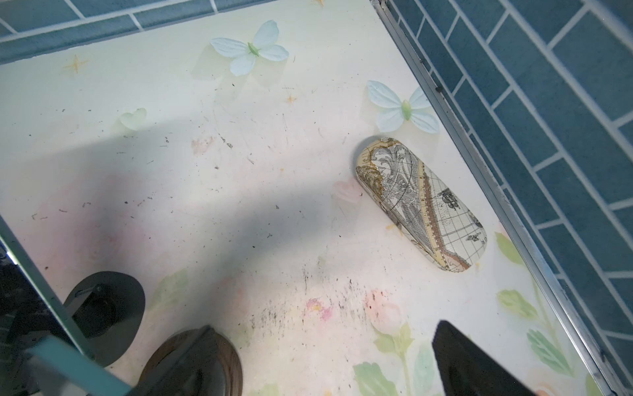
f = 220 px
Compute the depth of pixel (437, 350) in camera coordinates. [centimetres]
8.4 centimetres.
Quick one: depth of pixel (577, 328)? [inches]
9.1 inches.
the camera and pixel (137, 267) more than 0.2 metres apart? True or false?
True.
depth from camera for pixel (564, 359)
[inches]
8.8 inches.
